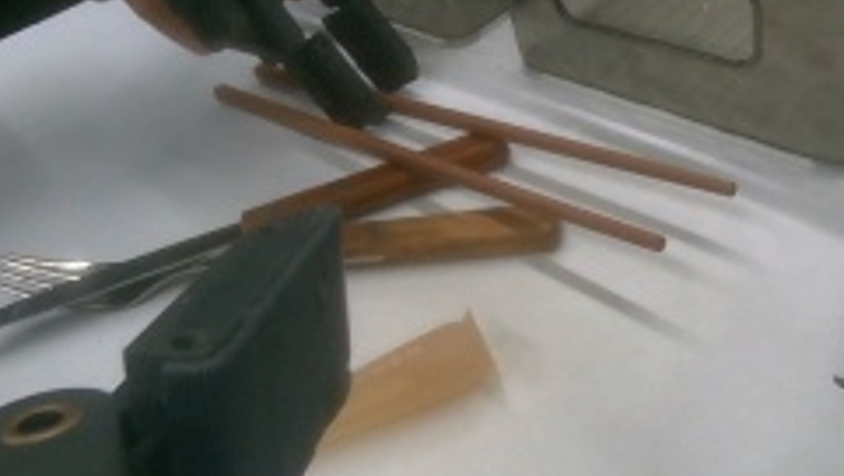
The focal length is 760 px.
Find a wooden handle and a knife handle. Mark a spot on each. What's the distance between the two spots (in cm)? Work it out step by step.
Wooden handle: pixel (436, 365), depth ~ 20.7 cm
Knife handle: pixel (376, 190), depth ~ 27.0 cm
Gap in the image plane ~ 5.6 cm
Depth gap = 27.0 - 20.7 = 6.3 cm
Straight-line distance = sqrt(gap in the image plane**2 + depth gap**2) = sqrt(5.6**2 + 6.3**2) = 8.4 cm
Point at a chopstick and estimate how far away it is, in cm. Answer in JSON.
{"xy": [271, 110], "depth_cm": 33.2}
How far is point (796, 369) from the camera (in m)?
0.195
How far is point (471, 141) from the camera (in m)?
0.277
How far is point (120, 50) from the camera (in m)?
0.424
